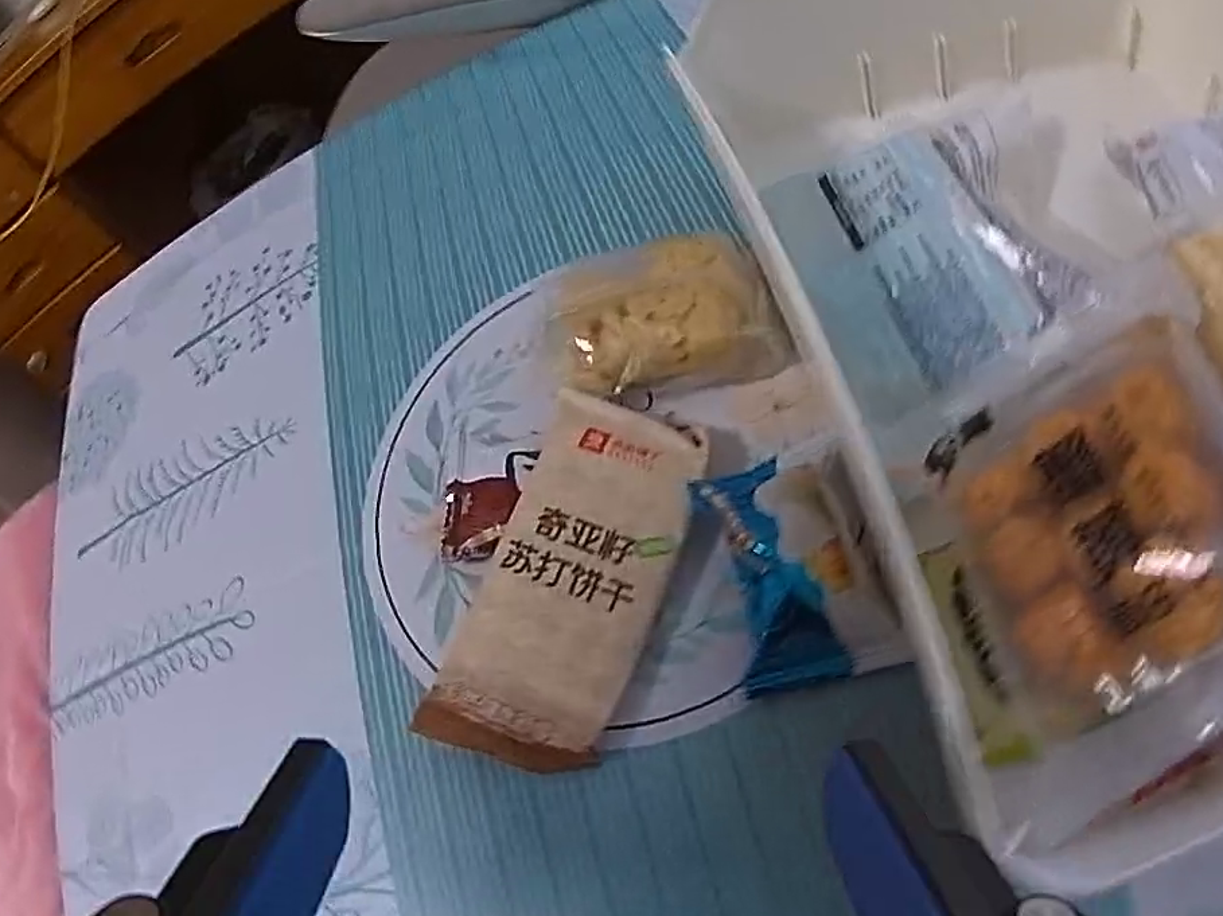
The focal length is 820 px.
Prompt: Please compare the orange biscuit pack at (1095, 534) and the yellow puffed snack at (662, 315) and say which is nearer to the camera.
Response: The orange biscuit pack is the nearer one.

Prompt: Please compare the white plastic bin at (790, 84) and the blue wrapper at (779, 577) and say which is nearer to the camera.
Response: The blue wrapper is the nearer one.

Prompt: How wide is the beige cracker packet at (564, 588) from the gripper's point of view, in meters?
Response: Looks like 0.058 meters.

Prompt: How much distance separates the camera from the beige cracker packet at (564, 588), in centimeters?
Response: Around 27.0 centimeters.

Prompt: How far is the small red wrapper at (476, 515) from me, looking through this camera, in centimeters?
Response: The camera is 29.8 centimeters from the small red wrapper at (476, 515).

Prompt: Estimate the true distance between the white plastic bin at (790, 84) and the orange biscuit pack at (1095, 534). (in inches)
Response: 9.3 inches

